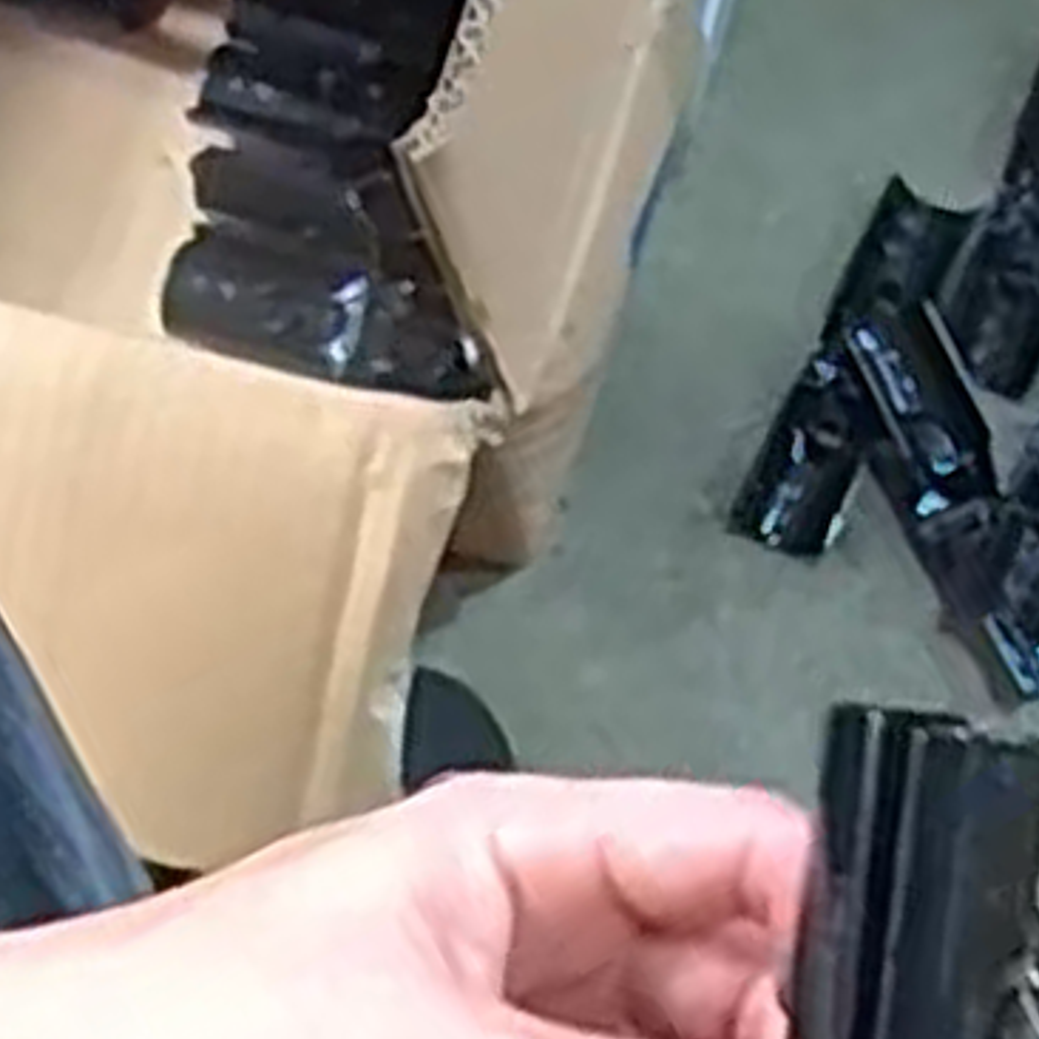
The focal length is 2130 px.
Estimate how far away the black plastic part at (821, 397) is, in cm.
68.3
